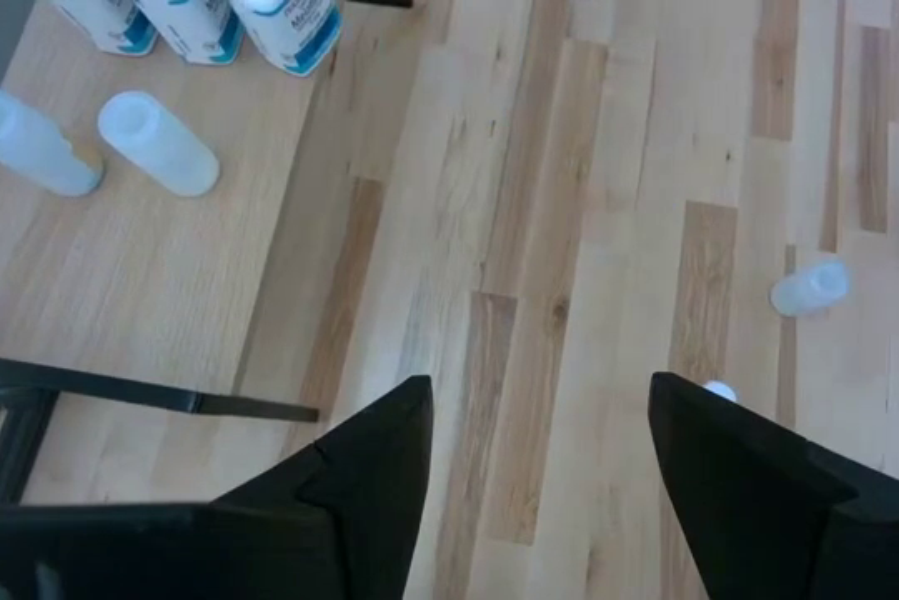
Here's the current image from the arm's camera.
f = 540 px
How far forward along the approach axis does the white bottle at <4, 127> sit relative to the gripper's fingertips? 18.1 cm
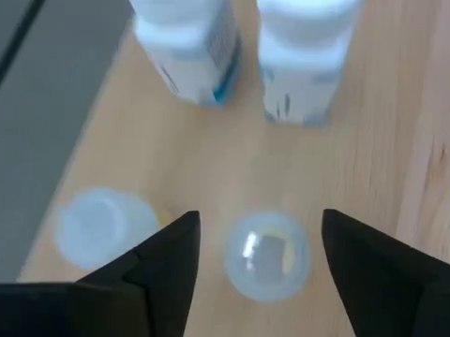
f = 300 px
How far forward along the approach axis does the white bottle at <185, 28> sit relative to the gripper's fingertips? 4.8 cm
